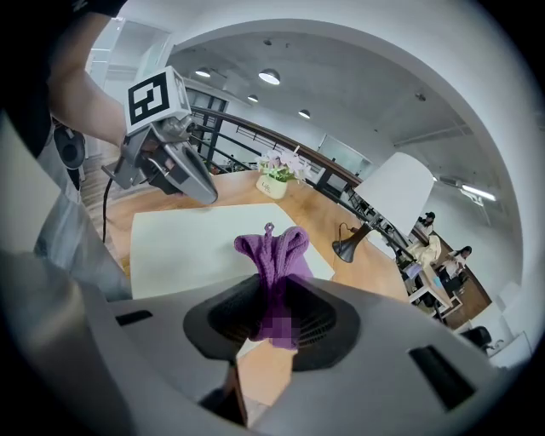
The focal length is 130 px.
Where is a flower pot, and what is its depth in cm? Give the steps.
Pixel: (273, 188)
Opposite edges: (257, 182), (285, 192)
Size in pixels = sqrt((285 - 257)^2 + (192 - 182)^2) = 30 px
Actual size: about 12.0 cm
Depth = focal length * actual size / size in pixels = 130 * 12.0 / 30 = 52.0 cm
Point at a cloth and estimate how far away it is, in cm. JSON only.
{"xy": [277, 256], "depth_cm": 10.7}
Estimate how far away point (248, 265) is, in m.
0.19
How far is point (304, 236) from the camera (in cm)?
11.6
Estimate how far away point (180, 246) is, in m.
0.16
